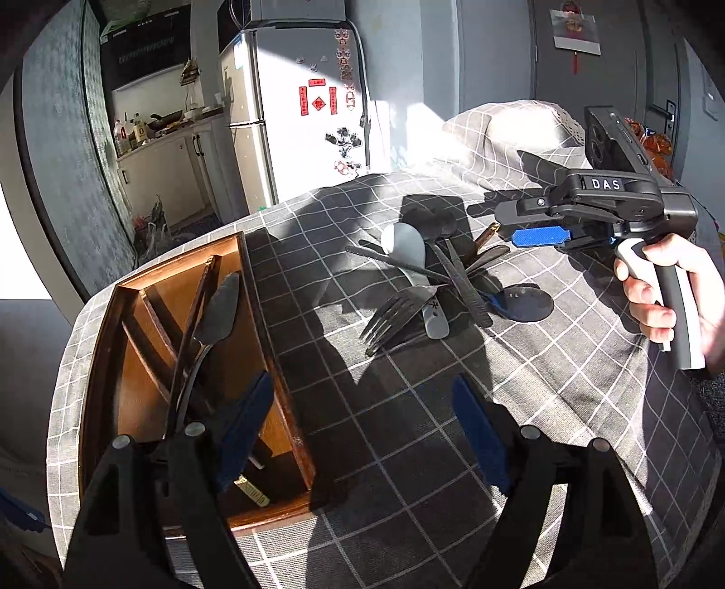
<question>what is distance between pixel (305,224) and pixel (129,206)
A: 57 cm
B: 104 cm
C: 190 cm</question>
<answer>C: 190 cm</answer>
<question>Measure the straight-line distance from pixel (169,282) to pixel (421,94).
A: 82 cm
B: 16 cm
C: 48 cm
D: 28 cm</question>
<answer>A: 82 cm</answer>
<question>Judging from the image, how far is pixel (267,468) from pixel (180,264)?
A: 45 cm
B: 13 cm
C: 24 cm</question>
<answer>C: 24 cm</answer>
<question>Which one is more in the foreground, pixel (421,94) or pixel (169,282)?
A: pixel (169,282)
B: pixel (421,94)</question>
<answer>A: pixel (169,282)</answer>
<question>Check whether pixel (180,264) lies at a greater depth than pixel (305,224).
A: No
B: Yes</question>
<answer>A: No</answer>
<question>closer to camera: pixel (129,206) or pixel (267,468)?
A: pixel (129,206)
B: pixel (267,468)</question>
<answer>B: pixel (267,468)</answer>
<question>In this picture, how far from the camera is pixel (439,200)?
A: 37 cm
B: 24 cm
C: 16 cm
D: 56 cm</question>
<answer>A: 37 cm</answer>
